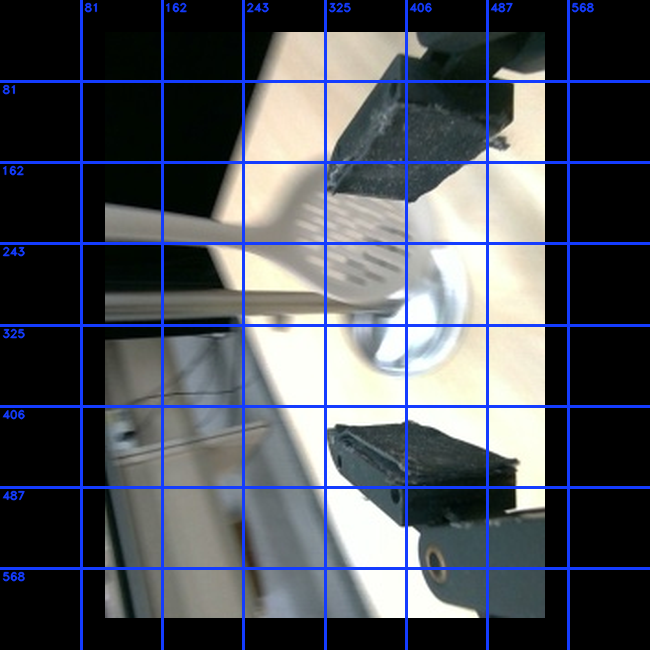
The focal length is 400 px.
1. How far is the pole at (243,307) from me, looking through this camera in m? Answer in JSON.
{"result_m": 0.31}
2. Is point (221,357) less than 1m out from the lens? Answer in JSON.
{"result": false}
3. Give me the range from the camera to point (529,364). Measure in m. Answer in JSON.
{"result_m": 0.30}
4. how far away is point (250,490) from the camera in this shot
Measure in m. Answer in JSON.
{"result_m": 1.86}
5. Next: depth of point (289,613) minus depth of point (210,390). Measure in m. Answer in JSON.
{"result_m": -0.51}
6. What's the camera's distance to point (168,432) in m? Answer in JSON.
{"result_m": 1.46}
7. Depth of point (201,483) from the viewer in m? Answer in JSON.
{"result_m": 1.41}
